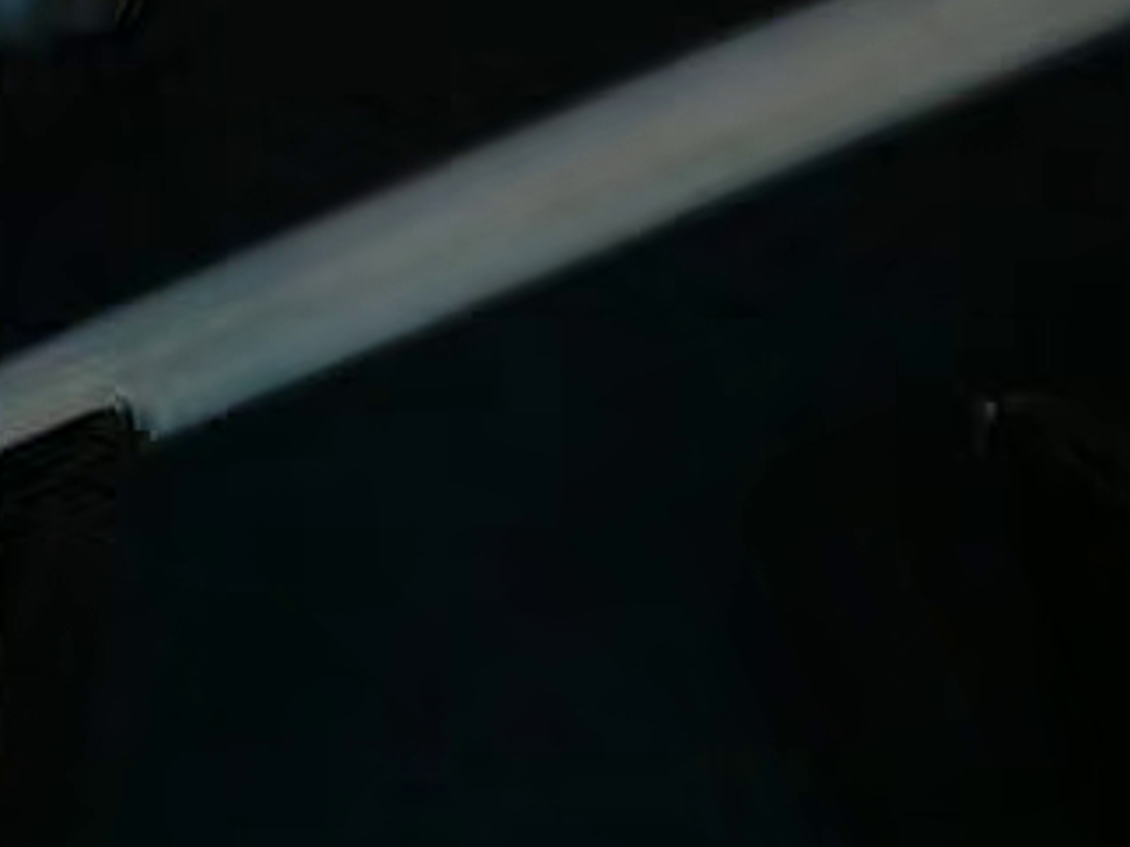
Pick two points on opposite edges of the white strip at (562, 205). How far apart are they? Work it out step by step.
Actual span: about 5.4 cm
Edge pixels: (529, 127), (584, 256)
Span in pixels = sqrt((584 - 529)^2 + (256 - 127)^2) = 140 px
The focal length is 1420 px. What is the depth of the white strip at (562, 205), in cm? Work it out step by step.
Depth = focal length * actual span / span in pixels = 1420 * 5.4 / 140 = 54.8 cm
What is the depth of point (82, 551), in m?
0.088
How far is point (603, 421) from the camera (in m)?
0.558
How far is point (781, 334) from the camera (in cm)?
55.3
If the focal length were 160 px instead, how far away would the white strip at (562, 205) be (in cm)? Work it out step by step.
Depth = focal length * actual span / span in pixels = 160 * 5.4 / 140 = 6.2 cm
